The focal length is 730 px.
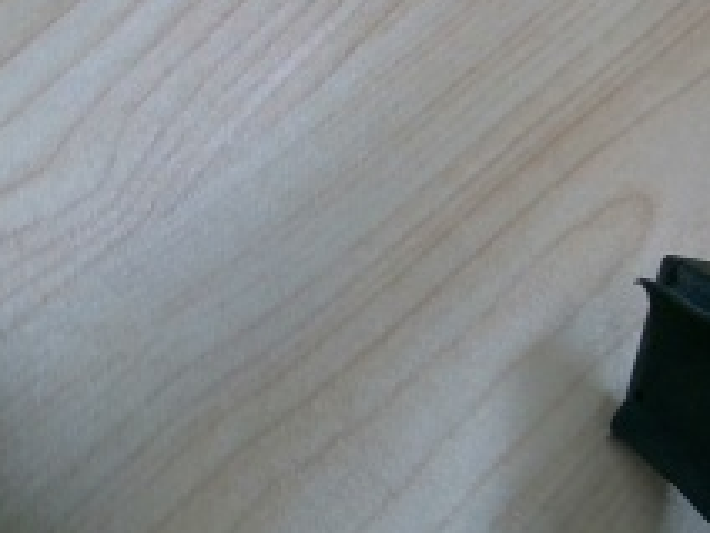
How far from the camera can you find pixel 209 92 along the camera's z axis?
113 millimetres

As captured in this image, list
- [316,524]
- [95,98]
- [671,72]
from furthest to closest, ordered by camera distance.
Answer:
[671,72], [95,98], [316,524]

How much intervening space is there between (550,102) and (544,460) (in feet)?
0.187

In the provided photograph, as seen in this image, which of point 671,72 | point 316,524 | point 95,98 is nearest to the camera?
point 316,524

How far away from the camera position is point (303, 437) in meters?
0.092

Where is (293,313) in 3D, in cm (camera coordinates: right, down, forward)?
(-0.9, 0.6, 9.9)

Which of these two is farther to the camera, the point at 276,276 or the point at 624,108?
the point at 624,108

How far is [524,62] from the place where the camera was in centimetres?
12.5

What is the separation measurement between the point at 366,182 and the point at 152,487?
5.3 cm

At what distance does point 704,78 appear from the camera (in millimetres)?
130

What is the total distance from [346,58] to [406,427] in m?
0.060

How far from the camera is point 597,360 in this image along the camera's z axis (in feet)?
0.343

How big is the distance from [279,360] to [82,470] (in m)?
0.029

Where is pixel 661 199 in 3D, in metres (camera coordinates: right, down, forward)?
(0.044, -0.010, 0.118)

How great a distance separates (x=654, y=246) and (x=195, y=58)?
0.074 metres

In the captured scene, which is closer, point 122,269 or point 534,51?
point 122,269

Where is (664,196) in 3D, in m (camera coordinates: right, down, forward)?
(0.045, -0.010, 0.118)

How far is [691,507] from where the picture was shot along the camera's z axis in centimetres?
9.7

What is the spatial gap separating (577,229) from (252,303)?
0.049 m

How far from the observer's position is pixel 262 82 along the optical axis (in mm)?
115

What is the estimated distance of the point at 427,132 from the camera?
116 millimetres

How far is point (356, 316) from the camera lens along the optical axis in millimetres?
101

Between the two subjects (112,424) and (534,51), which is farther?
(534,51)
